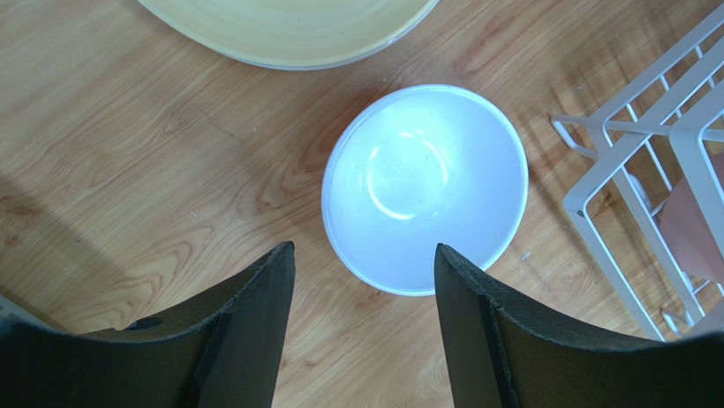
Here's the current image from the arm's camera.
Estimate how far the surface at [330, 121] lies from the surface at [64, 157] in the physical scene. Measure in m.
Estimated: 0.154 m.
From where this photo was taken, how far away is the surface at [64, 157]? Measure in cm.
21.8 cm or so.
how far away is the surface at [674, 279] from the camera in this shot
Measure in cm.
It's roughly 26.6 cm from the lens.
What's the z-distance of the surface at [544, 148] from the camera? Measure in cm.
Looks like 27.2 cm.
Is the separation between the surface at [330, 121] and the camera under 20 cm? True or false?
False
